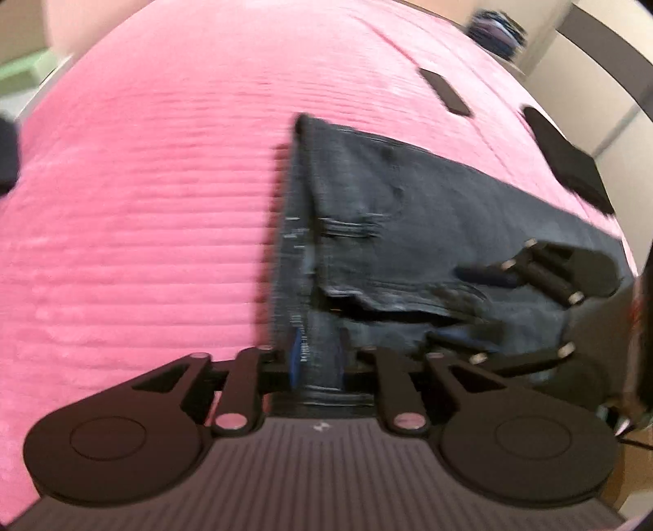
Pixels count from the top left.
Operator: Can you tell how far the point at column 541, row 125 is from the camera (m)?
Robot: 0.641
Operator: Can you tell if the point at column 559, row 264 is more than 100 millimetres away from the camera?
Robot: Yep.
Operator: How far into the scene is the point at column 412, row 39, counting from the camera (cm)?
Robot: 70.0
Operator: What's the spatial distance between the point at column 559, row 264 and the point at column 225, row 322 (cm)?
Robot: 30.1
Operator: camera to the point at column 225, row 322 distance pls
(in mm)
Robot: 205
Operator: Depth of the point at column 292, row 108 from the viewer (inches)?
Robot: 13.8
